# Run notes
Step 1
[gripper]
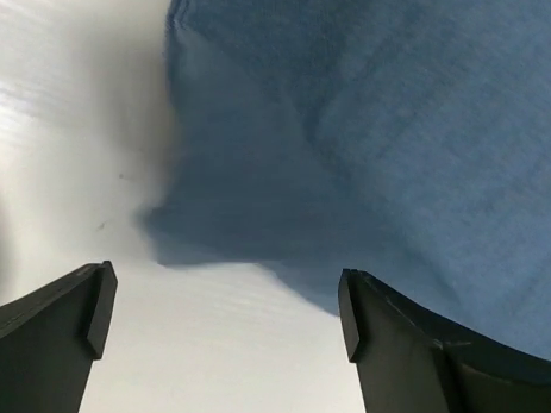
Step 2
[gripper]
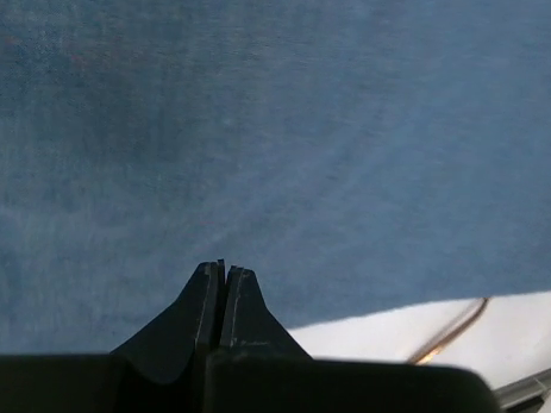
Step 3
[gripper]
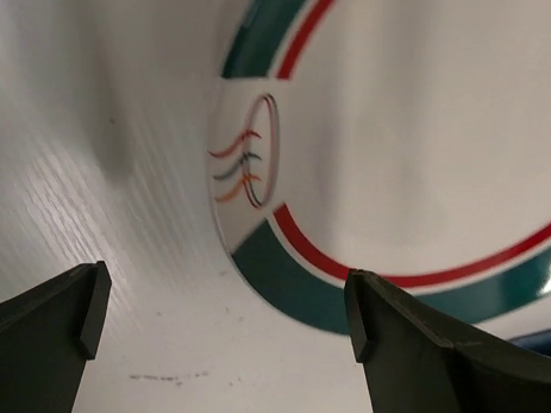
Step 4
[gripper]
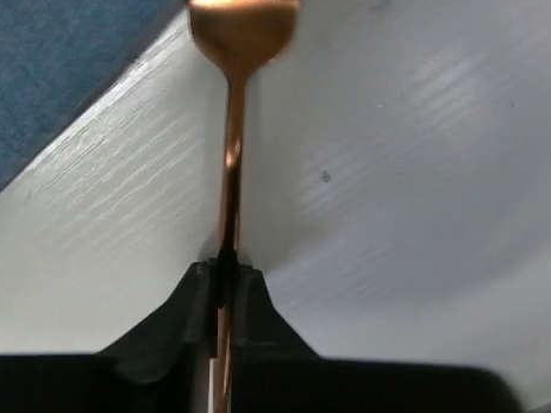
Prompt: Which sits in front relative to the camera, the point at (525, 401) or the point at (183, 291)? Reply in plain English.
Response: I'd say the point at (183, 291).

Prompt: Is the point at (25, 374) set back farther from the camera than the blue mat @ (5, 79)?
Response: No

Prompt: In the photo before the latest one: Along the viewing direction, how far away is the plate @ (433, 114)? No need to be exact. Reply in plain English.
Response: About 0.17 m from the camera.

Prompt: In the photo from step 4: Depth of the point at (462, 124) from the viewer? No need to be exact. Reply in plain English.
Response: The camera is 0.14 m from the point at (462, 124).

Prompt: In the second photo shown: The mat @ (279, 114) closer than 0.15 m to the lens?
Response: No

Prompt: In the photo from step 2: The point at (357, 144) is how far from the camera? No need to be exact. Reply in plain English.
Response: Around 0.23 m.

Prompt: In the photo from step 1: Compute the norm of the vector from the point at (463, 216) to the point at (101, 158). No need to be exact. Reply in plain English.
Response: 0.16 m or so.

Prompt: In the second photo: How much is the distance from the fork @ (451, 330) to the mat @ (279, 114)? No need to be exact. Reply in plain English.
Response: It comes to 0.30 m.

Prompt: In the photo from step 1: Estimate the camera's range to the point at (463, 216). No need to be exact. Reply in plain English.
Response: The camera is 0.23 m from the point at (463, 216).

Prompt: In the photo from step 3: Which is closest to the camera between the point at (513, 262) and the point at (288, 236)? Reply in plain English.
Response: Going with the point at (288, 236).

